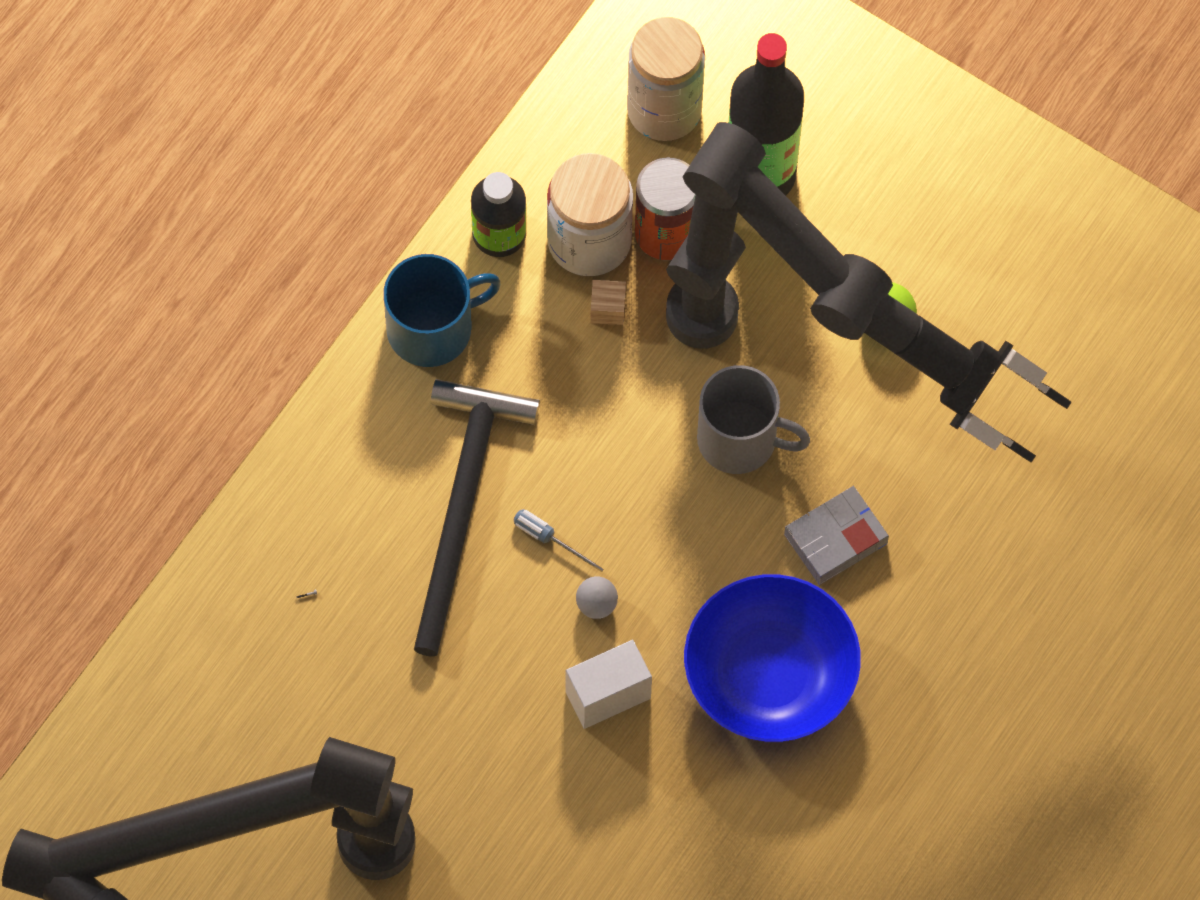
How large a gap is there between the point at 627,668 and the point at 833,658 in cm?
21.8

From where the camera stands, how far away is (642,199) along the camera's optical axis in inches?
196.98

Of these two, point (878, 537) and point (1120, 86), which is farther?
point (1120, 86)

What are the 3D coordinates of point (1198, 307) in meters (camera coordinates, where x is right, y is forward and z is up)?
(0.626, 5.095, 0.149)

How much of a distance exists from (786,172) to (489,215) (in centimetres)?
31.6

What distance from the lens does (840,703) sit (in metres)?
4.888

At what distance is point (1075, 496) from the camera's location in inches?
197.49

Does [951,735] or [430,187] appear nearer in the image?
[951,735]

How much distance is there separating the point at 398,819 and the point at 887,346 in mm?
663

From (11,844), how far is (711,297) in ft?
2.964

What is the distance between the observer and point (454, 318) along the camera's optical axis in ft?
16.664

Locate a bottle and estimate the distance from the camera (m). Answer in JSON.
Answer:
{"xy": [771, 109], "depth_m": 4.941}

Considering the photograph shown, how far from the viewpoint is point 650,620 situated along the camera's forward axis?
496.3cm

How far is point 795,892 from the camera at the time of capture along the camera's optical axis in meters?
4.859

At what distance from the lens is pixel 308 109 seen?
19.312 ft

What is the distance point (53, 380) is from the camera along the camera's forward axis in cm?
575.5

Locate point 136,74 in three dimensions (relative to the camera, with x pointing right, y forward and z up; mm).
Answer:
(-562, 5902, 455)

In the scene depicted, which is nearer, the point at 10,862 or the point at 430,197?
the point at 10,862

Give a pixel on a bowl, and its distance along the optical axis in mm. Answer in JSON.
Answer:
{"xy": [772, 657], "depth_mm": 4946}
